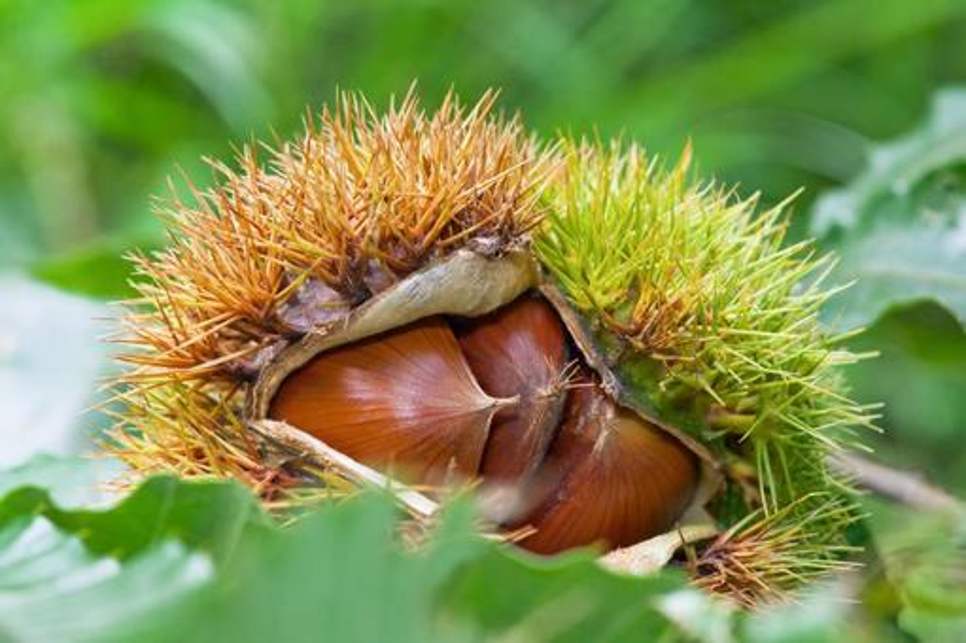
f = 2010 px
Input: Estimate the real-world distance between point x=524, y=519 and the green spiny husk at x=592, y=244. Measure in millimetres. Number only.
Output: 32
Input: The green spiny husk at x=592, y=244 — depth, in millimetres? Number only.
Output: 225
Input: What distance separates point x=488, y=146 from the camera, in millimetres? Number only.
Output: 225
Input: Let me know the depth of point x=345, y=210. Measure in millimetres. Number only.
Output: 217
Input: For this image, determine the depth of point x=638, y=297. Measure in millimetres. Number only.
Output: 223
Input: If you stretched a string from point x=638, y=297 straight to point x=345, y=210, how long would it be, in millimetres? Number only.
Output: 34
